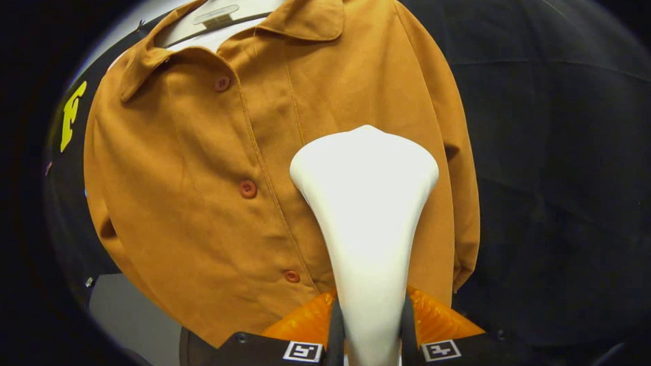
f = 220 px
Measured from the camera, the mustard-brown shirt at (205, 211) is 17.3 centimeters away.
The vector from the mustard-brown shirt at (205, 211) to point (247, 153) has a length of 6.8 centimeters.
The segment joining point (440, 33) and point (342, 263) has a length of 86.7 centimeters.
Relative to the camera, point (247, 153) sits at a depth of 16.6 centimeters.
